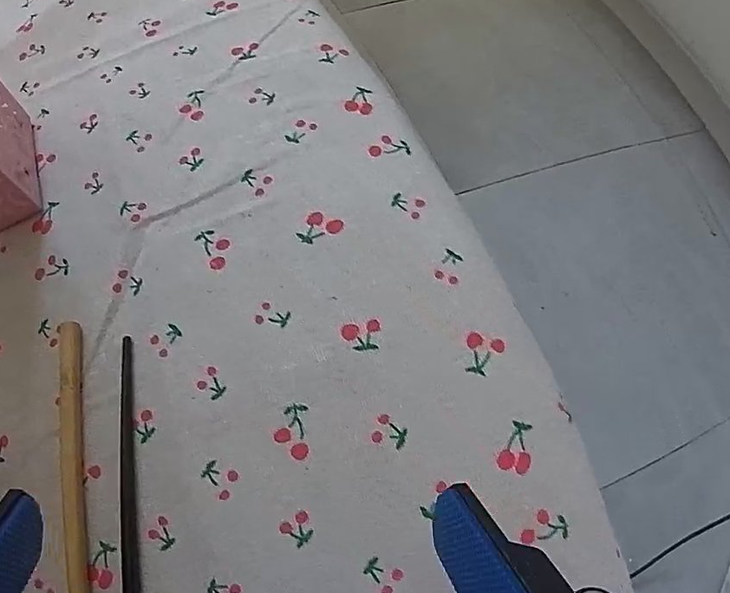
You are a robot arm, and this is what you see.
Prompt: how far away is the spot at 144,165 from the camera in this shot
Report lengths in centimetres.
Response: 21.6 centimeters.

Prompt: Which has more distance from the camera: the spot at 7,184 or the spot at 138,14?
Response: The spot at 138,14.

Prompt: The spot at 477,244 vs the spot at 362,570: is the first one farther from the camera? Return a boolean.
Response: True

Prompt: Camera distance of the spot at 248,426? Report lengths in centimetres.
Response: 17.5 centimeters.

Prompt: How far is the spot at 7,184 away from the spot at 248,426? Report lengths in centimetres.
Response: 14.5 centimeters.

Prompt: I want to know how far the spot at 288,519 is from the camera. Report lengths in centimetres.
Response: 16.3 centimeters.

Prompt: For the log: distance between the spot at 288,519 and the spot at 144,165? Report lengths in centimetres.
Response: 15.9 centimeters.

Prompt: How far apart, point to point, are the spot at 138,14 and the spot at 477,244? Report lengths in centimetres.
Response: 22.7 centimeters.

